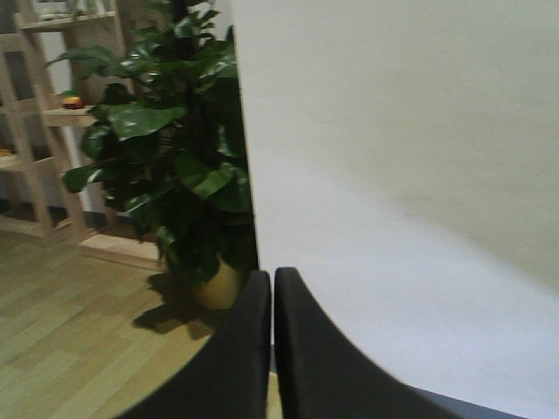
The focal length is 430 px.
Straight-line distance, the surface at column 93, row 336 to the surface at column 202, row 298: 0.45 metres.
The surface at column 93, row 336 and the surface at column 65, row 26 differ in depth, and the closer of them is the surface at column 93, row 336.
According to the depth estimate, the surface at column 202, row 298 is 1.83 metres from the camera.
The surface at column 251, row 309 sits 0.09 metres from the camera.
